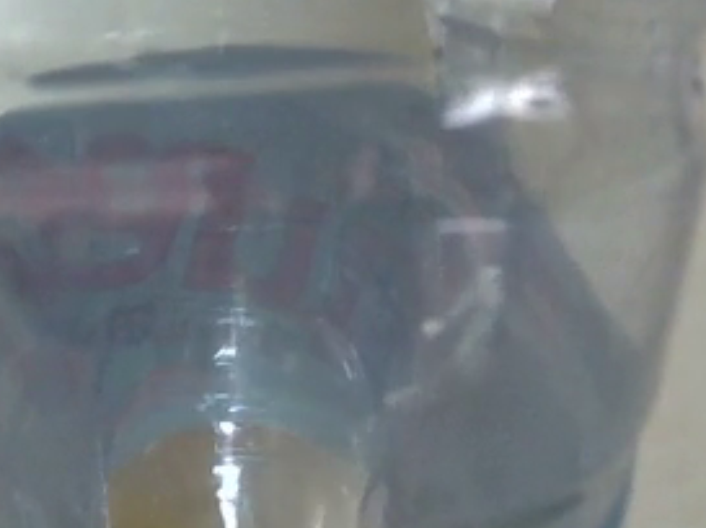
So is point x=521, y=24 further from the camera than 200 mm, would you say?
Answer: Yes.
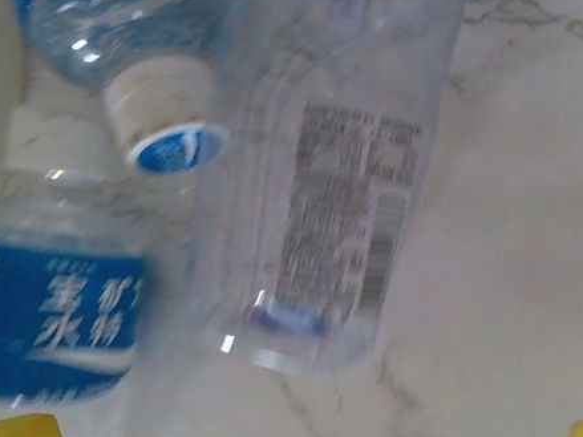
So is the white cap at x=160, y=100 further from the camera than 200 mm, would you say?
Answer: No.
